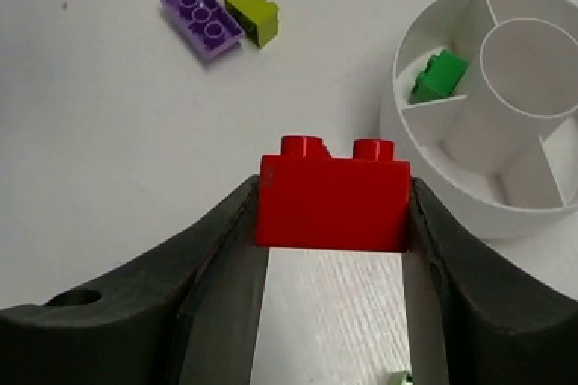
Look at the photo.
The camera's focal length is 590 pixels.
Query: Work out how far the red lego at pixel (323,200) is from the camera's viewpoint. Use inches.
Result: 4.9 inches.
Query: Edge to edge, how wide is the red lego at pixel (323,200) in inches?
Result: 0.8 inches.
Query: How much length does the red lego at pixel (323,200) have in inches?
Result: 1.3 inches.
